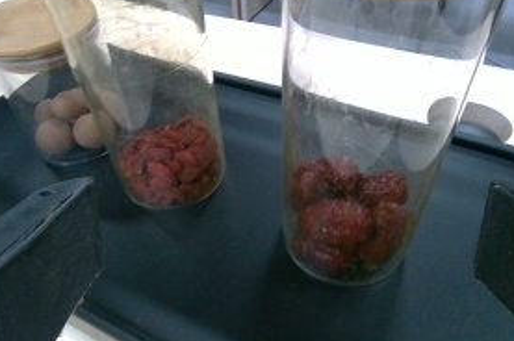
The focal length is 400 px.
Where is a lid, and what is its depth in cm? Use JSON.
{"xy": [12, 30], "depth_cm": 21.4}
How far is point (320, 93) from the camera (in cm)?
12.8
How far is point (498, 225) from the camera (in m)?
0.086
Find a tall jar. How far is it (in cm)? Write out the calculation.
Position in the image: (143, 73)
Edge pixels: (81, 83), (202, 31)
Apparent size = √((202 - 81)² + (83 - 31)²) = 132 px
Actual size ≈ 5.9 cm
Distance from the camera = focal length × actual size / apparent size = 400 × 5.9 / 132 = 17.9 cm
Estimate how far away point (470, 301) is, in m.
0.187
